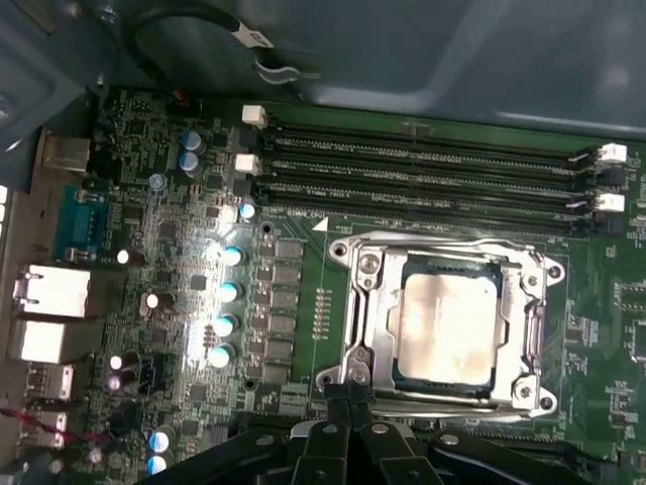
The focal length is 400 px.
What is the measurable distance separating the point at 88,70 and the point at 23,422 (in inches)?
5.26

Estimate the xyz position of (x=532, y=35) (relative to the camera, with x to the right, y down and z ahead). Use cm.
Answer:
(6.4, -6.5, 12.1)

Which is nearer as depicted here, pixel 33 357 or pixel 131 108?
pixel 33 357

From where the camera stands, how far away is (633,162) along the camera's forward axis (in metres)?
0.182

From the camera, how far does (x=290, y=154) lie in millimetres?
175

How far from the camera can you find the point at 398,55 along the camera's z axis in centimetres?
14.4

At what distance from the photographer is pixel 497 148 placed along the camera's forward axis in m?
0.179

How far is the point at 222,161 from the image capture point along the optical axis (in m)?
0.177

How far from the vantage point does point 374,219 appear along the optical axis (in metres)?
0.177

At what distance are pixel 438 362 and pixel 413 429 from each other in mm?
32

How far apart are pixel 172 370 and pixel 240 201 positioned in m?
0.079

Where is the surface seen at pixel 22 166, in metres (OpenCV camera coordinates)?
(-0.108, -0.029, 0.141)

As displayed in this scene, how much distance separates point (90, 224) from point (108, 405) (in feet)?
0.251

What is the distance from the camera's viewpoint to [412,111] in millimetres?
180

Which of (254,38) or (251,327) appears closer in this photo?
(254,38)

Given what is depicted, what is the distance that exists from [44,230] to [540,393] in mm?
216

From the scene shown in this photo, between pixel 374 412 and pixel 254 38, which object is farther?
pixel 374 412

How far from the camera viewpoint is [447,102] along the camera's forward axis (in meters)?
0.170

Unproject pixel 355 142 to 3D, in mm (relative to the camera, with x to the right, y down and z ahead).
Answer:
(15, -47, 178)

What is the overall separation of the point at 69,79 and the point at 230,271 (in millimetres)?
90

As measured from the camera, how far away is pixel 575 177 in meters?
0.175
